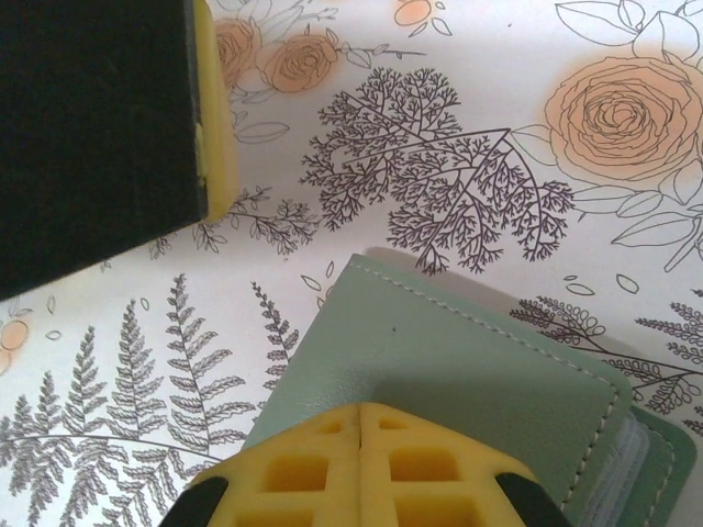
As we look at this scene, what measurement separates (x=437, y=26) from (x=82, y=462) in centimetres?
15.5

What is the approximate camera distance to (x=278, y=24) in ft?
0.459

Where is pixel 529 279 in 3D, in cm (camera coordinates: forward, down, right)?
(9.4, 0.4, 3.9)

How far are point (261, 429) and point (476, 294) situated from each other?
0.056 m

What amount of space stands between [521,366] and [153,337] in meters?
0.095

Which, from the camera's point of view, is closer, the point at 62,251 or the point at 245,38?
the point at 62,251

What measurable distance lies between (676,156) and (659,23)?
3.6 cm

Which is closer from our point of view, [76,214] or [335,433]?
[76,214]

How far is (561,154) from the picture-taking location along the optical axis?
10.1cm

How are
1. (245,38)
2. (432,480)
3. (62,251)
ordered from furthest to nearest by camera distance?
(245,38), (432,480), (62,251)

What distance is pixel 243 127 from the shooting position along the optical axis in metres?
0.131

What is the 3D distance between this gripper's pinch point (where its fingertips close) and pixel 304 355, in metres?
0.020

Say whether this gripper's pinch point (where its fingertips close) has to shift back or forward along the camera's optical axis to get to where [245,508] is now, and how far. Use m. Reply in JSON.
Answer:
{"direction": "back", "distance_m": 0.036}

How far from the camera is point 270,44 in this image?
0.138m

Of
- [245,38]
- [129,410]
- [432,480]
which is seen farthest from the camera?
[245,38]

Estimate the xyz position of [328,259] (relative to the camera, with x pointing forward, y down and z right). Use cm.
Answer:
(11.0, -0.1, -0.7)

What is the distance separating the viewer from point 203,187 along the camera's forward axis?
6.6cm

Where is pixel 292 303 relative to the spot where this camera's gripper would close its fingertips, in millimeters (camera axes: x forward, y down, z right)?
(16, -25, -17)

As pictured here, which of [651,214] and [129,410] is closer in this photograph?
[651,214]

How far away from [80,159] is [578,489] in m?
0.092

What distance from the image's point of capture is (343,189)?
115mm

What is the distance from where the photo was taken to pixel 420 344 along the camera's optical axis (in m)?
0.087

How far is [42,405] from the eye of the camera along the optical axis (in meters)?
0.122

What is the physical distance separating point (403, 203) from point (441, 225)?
0.011m

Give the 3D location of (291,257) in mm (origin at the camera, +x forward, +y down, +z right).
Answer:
(113, -1, -17)

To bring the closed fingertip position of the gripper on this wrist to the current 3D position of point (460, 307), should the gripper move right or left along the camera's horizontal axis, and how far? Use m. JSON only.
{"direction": "right", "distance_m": 0.020}

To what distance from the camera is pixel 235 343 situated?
110 mm
